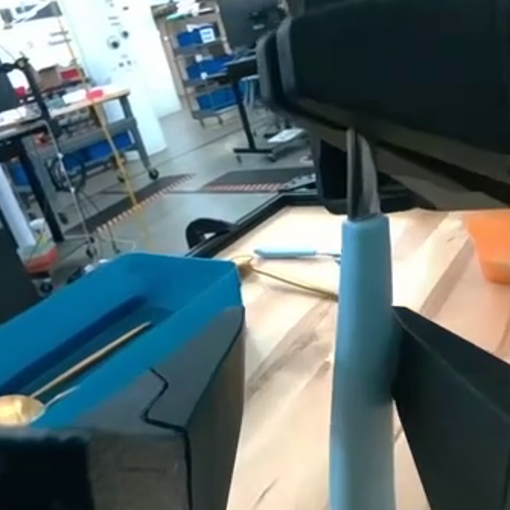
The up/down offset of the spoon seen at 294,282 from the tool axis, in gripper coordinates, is 17.5 cm down.
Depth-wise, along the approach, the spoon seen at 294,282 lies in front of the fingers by 40.3 cm.
